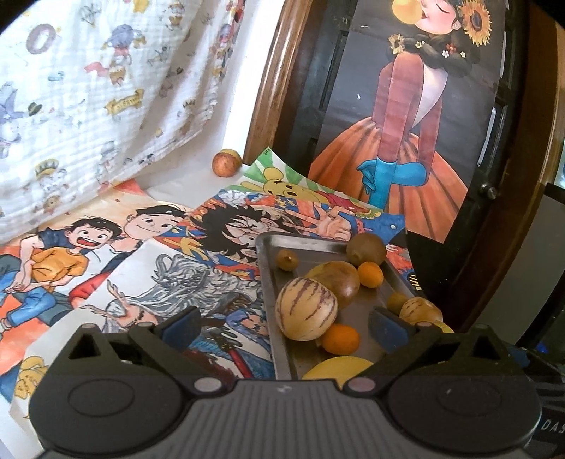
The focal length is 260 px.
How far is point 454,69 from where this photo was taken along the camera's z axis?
618mm

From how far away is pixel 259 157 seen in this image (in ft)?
2.179

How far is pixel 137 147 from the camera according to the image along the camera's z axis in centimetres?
34.8

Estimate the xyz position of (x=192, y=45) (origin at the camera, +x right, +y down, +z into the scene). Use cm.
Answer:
(-16.7, -36.4, 35.5)

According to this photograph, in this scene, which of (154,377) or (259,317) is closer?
(154,377)

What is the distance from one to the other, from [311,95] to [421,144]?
1.355 feet

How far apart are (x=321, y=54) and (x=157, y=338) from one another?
941 mm

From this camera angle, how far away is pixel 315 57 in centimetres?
71.9

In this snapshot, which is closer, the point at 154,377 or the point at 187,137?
the point at 154,377

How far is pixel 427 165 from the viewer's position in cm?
79.5

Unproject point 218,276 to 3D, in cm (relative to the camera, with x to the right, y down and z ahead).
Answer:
(-7.0, 3.5, 27.4)

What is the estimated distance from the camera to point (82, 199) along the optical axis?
10.60 inches

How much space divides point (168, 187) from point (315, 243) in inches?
11.81

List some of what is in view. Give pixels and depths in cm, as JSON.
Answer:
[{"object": "reddish fruit", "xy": [225, 162], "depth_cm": 58.8}, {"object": "orange kumquat", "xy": [340, 339], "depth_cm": 20.5}, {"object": "metal tray", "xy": [272, 282], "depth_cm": 27.1}, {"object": "striped melon", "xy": [305, 308], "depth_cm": 19.5}, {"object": "kiwi", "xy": [365, 249], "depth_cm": 34.9}, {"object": "brown fruit", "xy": [338, 280], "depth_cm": 24.7}]

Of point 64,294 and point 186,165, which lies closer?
point 64,294

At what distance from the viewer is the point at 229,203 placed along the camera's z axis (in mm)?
467

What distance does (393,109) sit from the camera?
29.18 inches

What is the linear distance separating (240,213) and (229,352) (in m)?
0.294
